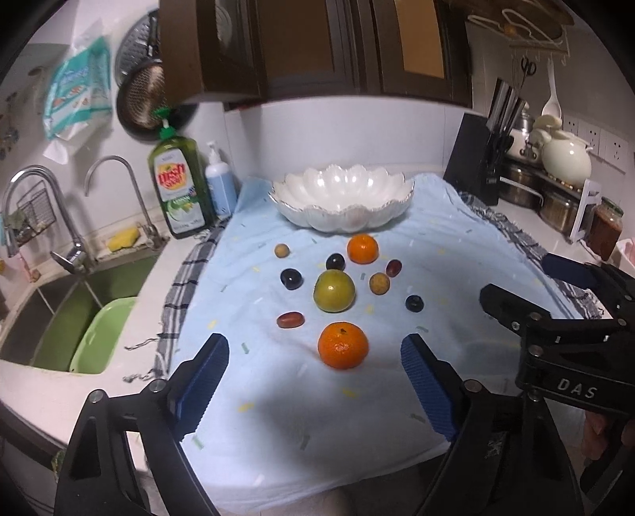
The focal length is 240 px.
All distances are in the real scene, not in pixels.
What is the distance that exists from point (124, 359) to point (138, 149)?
0.51 m

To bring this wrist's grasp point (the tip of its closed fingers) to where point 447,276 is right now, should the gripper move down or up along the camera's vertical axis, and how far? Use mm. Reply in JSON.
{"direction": "up", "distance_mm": 26}

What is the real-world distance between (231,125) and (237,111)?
0.04m

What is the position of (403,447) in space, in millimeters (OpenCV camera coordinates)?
(70, 141, 146)

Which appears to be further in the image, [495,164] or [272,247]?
[495,164]

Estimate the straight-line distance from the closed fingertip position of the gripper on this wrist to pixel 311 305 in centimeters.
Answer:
16.3

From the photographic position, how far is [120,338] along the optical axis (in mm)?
264

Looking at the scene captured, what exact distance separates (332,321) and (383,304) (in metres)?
0.07

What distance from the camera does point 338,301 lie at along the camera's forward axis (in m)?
0.26

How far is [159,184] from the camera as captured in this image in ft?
1.34

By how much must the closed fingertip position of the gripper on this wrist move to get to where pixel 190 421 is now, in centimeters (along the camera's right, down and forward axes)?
(-4.1, 1.6, -6.8)

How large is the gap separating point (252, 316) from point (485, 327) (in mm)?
275

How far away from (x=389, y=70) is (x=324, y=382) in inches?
29.40

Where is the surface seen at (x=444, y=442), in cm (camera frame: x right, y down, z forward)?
(10.6, 14.1, 14.1)

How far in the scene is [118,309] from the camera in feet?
1.71

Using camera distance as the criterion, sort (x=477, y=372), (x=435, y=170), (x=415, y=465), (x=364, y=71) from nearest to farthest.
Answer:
(x=415, y=465) < (x=477, y=372) < (x=364, y=71) < (x=435, y=170)

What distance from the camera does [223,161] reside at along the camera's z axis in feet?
1.71

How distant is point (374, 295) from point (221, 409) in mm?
215

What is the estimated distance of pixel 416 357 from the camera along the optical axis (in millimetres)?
92

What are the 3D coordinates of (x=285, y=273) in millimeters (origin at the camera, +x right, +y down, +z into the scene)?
(-38, 4, 316)

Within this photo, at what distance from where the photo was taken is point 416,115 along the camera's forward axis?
524mm

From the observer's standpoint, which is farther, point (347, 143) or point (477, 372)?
point (347, 143)

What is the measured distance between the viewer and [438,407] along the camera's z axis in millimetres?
66

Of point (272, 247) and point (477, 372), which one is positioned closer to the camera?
point (477, 372)

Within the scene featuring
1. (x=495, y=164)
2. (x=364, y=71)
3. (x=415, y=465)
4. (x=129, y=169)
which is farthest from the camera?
(x=364, y=71)

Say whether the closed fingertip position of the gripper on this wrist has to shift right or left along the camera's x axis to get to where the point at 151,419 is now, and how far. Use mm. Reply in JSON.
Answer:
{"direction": "left", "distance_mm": 48}

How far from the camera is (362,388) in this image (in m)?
0.20
